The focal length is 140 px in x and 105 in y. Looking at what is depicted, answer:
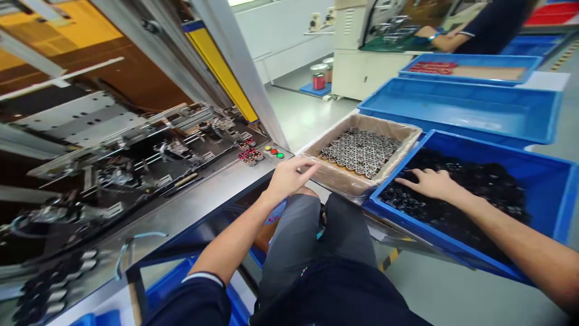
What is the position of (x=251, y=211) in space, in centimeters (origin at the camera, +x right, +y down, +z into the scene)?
(-9.1, 14.3, 32.0)

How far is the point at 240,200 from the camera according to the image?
2.528 ft

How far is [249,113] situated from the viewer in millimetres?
438

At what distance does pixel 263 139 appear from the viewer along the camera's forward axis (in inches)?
22.99

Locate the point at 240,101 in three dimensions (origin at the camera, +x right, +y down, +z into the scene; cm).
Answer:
(-14.5, -23.0, 39.5)

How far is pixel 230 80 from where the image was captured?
344 mm

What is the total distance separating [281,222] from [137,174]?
54.9 cm

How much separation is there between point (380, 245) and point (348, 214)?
74.3cm

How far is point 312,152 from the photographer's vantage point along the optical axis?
0.523m

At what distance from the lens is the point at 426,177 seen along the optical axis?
0.414 meters

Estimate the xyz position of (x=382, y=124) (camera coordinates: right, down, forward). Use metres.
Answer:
(0.342, -0.196, 0.530)

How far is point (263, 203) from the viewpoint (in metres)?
0.316

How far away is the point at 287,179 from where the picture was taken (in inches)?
12.52

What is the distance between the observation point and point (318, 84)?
2.122 m
